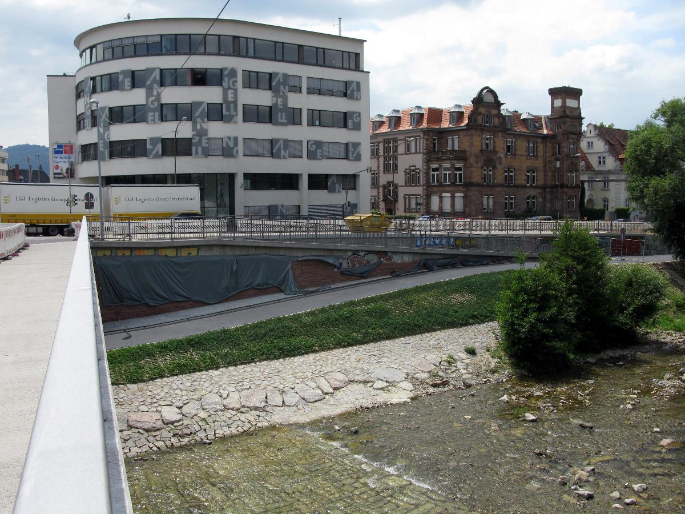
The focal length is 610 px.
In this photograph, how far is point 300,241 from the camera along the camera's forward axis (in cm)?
3591

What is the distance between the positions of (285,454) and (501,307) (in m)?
12.5

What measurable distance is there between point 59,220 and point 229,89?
18.9m

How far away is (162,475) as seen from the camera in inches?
607

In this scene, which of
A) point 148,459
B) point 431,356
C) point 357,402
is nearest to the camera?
point 148,459

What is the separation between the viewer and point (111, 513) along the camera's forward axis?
222 centimetres

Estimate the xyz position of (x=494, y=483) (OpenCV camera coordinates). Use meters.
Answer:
(3.61, 5.39, 14.62)

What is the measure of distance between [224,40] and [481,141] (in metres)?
31.5

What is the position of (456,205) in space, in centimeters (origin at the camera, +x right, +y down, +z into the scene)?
(1321, -596, 7088)

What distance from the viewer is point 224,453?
1688 cm

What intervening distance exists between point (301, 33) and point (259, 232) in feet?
99.2

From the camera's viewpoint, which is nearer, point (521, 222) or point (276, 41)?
point (521, 222)

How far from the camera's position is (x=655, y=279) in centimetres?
3039

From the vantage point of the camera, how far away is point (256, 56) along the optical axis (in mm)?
56625

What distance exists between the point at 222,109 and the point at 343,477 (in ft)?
150

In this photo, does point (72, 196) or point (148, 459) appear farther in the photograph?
point (72, 196)

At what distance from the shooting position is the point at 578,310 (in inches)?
1104

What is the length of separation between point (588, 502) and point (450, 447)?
411 centimetres

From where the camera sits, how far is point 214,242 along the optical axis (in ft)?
111

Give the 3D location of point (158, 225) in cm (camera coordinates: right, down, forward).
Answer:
(-1014, -174, 3381)

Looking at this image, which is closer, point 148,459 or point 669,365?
point 148,459

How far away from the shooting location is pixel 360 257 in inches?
1459

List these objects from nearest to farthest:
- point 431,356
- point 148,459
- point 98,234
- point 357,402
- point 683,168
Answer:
1. point 148,459
2. point 357,402
3. point 431,356
4. point 98,234
5. point 683,168
